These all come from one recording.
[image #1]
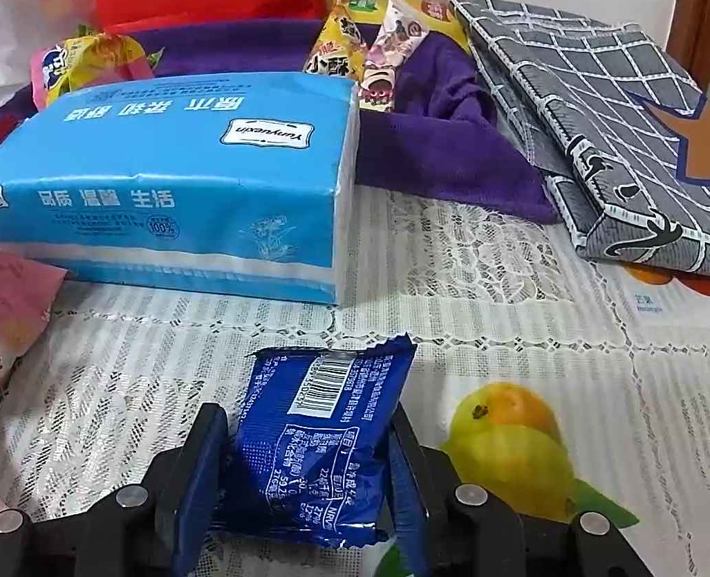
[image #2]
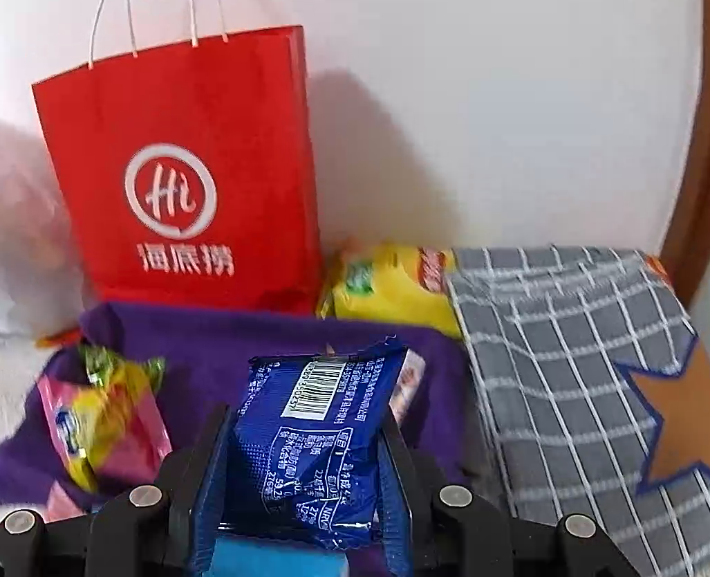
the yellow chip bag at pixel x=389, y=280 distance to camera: 41 centimeters
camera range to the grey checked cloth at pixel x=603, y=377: 33 centimeters
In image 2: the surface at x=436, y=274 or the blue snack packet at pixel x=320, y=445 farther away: The surface at x=436, y=274
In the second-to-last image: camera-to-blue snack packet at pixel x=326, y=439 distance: 10 centimeters
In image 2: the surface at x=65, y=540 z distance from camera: 5 centimeters
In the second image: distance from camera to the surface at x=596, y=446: 28 centimeters
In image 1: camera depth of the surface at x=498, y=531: 6 centimeters
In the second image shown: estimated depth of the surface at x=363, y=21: 35 centimeters
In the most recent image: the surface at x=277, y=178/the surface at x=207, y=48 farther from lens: The surface at x=277, y=178
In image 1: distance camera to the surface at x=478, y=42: 29 centimeters
